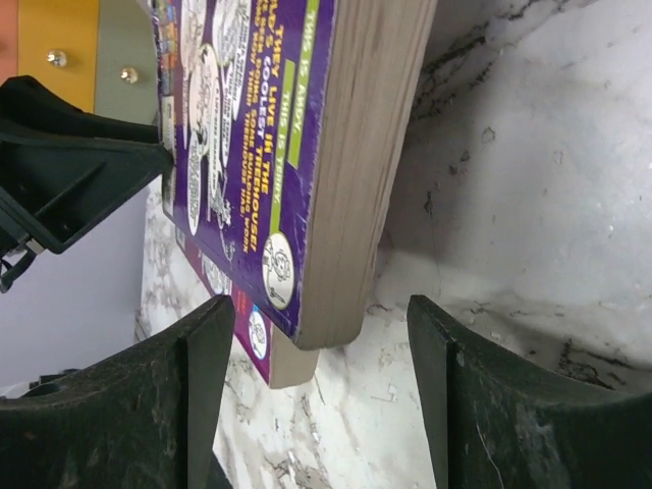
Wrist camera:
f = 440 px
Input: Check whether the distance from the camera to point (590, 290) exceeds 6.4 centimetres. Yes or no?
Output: yes
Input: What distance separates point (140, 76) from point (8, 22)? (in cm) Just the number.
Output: 14.2
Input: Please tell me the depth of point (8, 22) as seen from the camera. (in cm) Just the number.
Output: 50.7
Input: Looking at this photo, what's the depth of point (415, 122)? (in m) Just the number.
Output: 0.186
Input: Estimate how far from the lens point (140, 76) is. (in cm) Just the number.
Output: 58.2
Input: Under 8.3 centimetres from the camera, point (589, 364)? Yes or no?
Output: no
